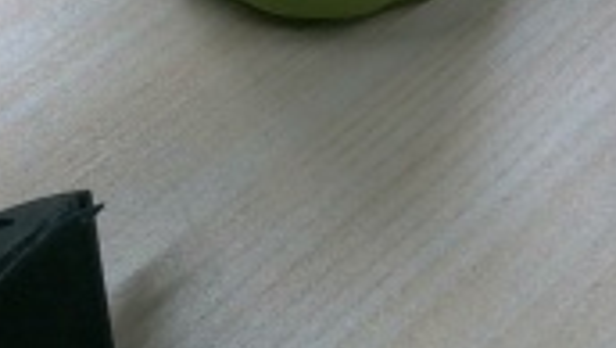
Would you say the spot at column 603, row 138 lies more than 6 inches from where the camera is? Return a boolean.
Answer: False
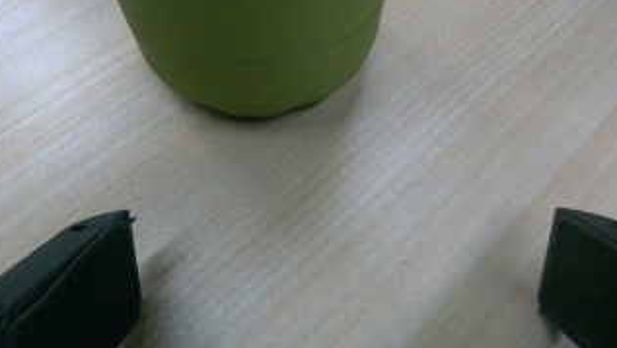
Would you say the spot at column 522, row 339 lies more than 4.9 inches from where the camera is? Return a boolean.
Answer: False
